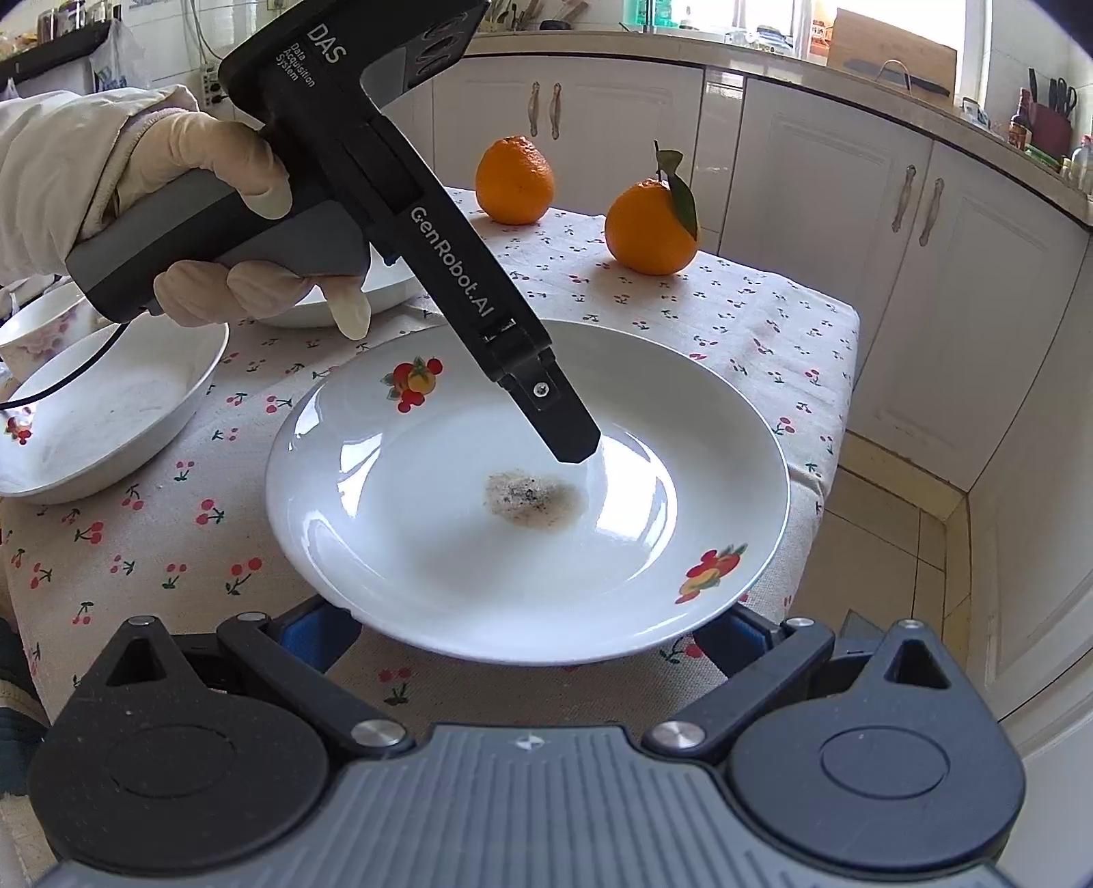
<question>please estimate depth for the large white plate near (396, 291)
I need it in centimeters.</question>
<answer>29.6 cm.</answer>
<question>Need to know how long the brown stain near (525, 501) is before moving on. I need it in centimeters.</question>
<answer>3.4 cm.</answer>
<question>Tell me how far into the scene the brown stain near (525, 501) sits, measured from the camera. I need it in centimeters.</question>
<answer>17.0 cm.</answer>
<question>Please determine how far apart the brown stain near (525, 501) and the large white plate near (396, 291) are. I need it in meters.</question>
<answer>0.192 m.</answer>
